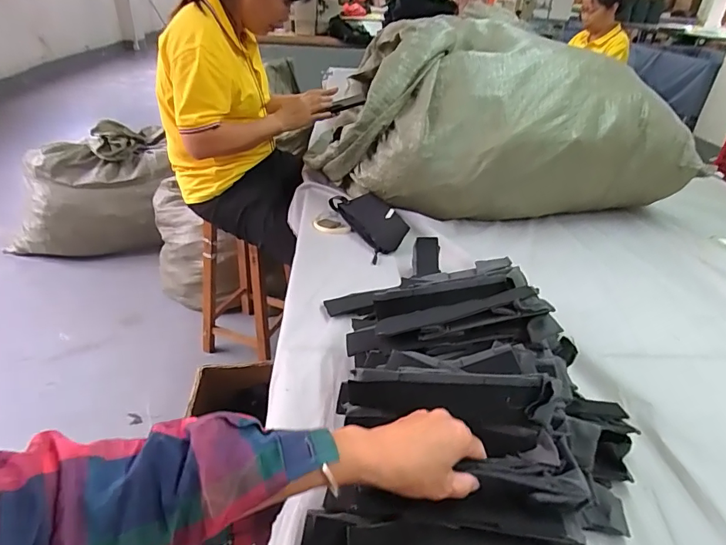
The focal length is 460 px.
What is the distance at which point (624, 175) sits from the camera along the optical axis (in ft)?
3.430

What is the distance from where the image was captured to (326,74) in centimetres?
273.1

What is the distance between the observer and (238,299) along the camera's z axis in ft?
6.005

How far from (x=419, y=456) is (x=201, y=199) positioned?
1098 mm

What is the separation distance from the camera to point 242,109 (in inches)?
48.92

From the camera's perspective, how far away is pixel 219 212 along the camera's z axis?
4.080ft

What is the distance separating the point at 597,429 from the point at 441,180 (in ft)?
1.986

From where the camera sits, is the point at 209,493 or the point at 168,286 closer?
the point at 209,493

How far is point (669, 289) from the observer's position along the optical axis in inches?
33.10

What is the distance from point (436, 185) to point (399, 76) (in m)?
0.268

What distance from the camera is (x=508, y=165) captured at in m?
0.952

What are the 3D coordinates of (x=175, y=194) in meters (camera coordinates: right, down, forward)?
(-0.766, -0.318, 1.883)

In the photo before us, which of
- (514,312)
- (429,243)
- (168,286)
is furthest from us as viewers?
(168,286)

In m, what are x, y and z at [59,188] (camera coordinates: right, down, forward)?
(-1.376, -0.379, 2.088)

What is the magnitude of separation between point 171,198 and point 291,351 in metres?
1.469

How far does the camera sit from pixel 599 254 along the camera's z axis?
3.085 feet

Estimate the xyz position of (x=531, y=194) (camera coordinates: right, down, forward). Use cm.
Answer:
(37.1, -17.1, 101.6)

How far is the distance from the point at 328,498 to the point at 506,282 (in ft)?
1.026

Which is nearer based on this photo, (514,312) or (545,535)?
(545,535)

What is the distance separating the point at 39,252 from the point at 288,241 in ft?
5.336

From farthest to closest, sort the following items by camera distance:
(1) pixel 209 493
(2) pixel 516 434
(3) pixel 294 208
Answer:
(3) pixel 294 208 → (2) pixel 516 434 → (1) pixel 209 493

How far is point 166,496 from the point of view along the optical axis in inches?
11.22

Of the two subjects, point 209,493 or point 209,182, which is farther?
point 209,182
